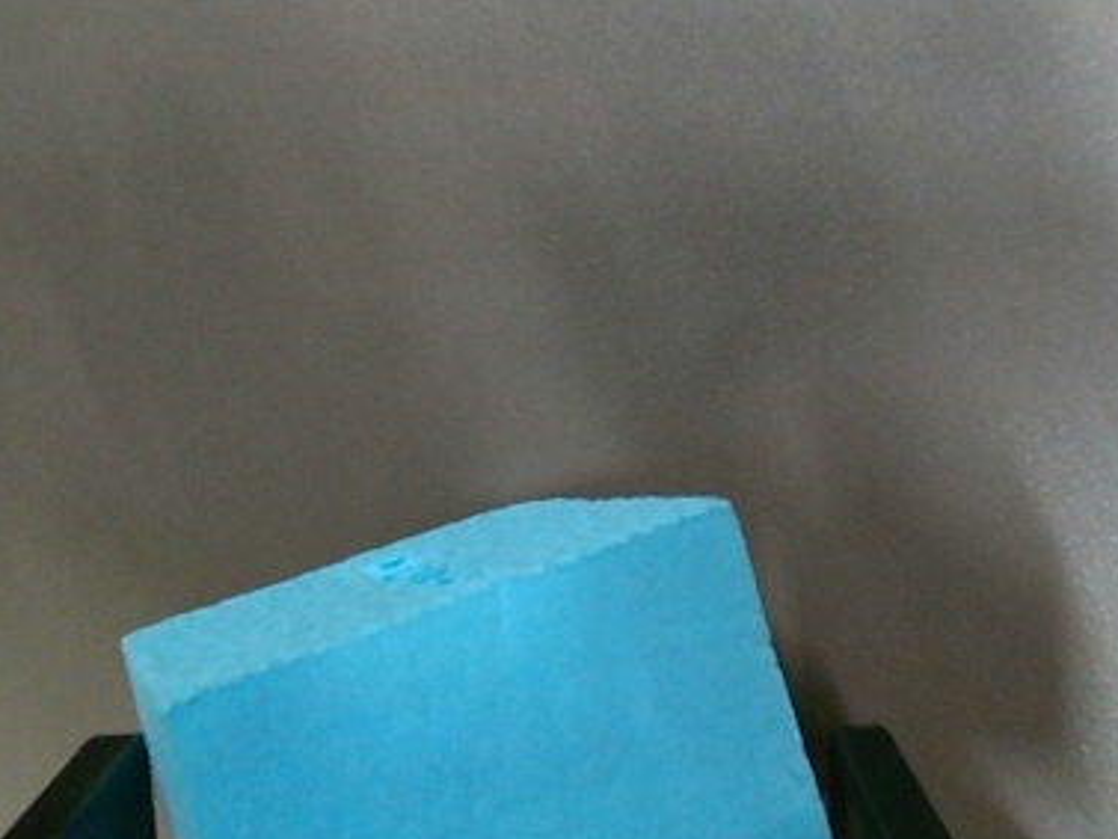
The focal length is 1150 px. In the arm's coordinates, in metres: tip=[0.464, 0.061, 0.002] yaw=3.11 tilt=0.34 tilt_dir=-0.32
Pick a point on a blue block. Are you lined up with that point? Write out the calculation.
Blue block: pixel (493, 804)
Where the gripper would land: (495, 748)
Offset right in the image ≈ 0.019 m
Offset up in the image ≈ 0.014 m (as if seen from straight overhead; perspective puts the point's pixel below the landing spot)
Image right, in the arm's axes = (cos(yaw), sin(yaw)) = (cos(3.11), sin(3.11)) = (-1.000, 0.032)
Image up, in the arm's axes = (-sin(yaw), cos(yaw)) = (-0.032, -1.000)
Move = offset right · image right + offset up · image up = 0.019 · (-1.000, 0.032) + 0.014 · (-0.032, -1.000) = (-0.019, -0.013) m
Target = tip + move = (0.464, 0.061) + (-0.019, -0.013) = (0.445, 0.048) m
Distance to move = √((-0.019)² + (-0.013)²) = 0.023 m
Lined up (within 0.02 m)? 0.023 ≥ 0.02, so no
